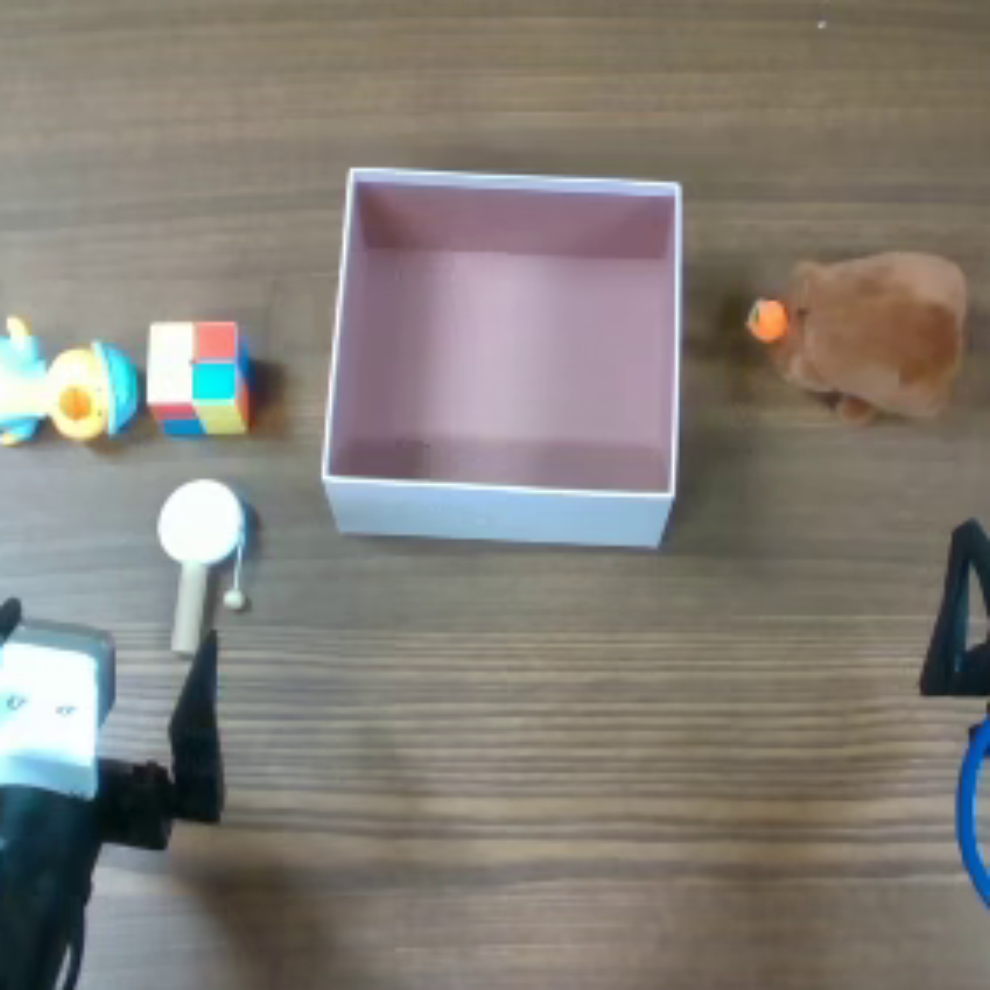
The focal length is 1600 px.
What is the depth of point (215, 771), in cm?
72.2
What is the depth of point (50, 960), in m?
0.663
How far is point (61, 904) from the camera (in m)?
0.674
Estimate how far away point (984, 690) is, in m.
0.700
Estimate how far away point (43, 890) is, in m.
0.669
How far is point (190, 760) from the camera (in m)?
0.723
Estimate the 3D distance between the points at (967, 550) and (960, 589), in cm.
1.8
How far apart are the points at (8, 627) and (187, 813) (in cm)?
12.7
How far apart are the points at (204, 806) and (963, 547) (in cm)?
36.9
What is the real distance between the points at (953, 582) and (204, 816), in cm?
36.4
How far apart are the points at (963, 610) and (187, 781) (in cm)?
36.2
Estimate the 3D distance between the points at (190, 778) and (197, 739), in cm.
2.5
